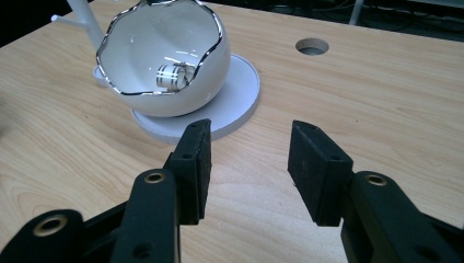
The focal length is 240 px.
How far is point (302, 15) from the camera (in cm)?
165.7
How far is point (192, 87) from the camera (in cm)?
21.9
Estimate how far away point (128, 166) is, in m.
0.256
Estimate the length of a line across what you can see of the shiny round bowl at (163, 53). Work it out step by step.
True size ~ 13.3 cm
Edges: (96, 58), (230, 58)
Apparent size = 230 - 96 = 134 px
